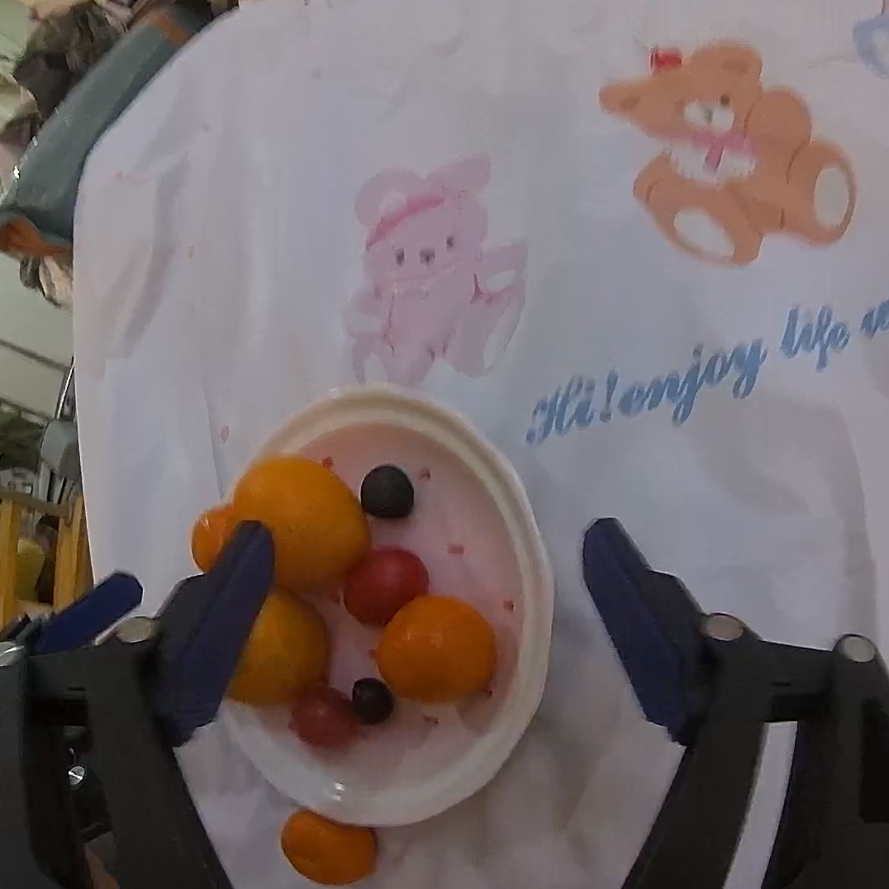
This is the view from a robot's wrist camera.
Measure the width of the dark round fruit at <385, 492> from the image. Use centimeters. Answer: Close to 2.4 cm.
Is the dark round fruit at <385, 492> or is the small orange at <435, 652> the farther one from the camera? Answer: The dark round fruit, by depth.
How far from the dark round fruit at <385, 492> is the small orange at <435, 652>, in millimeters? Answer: The distance is about 78 mm.
